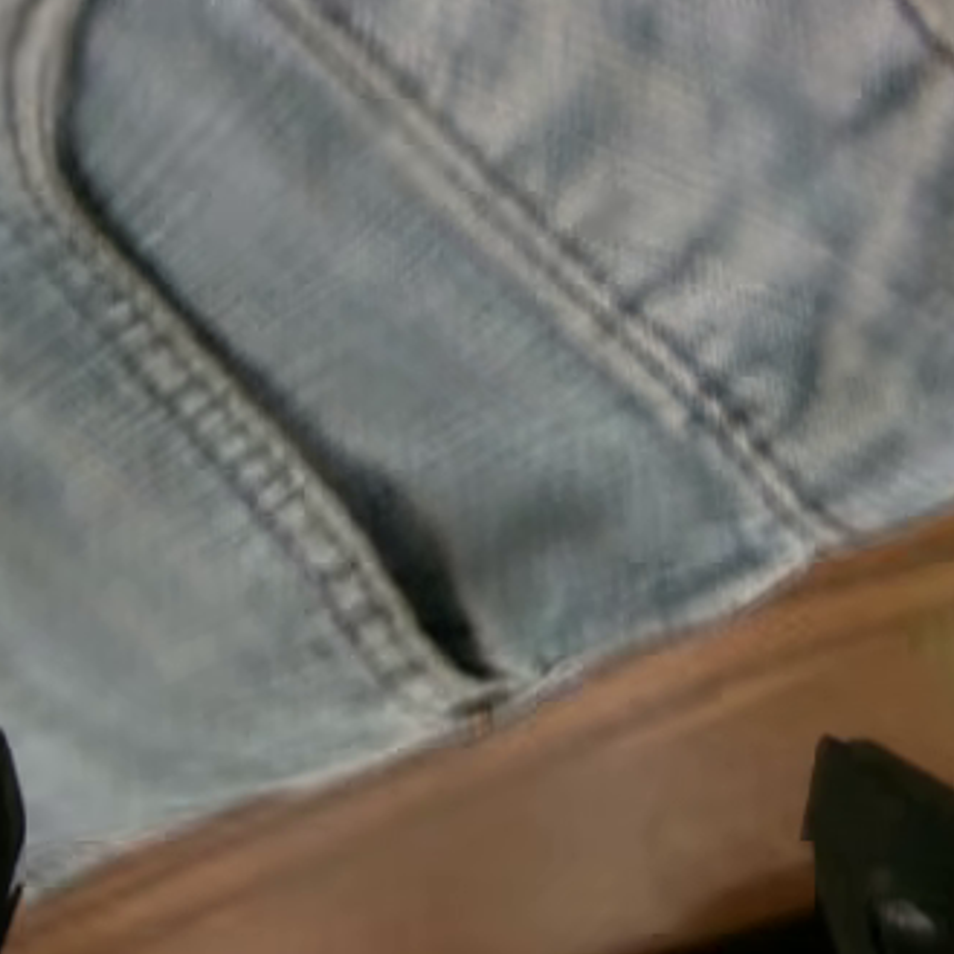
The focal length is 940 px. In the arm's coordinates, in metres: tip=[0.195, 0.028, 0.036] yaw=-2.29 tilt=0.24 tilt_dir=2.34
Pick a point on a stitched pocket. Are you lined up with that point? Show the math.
Stitched pocket: pixel (471, 291)
Going straight down, the gripper lands at: (443, 469)
Gap right in the picture ~ 0.003 m
Gap up in the picture ~ 0.028 m
Picture right, in the arm's axes = (cos(yaw), sin(yaw)) = (cos(-2.29), sin(-2.29)) = (-0.659, -0.752)
Picture up, in the arm's axes = (-sin(yaw), cos(yaw)) = (0.752, -0.659)
Move = gap right * picture right + gap up * picture up = 0.003 * (-0.659, -0.752) + 0.028 * (0.752, -0.659) = (0.019, -0.021) m
New position = tip + move = (0.195, 0.028) + (0.019, -0.021) = (0.214, 0.007) m
Distance to move = sqrt(0.019**2 + (-0.021)**2) = 0.028 m
Lined up (within 0.02 m)? 0.028 >= 0.02, so no
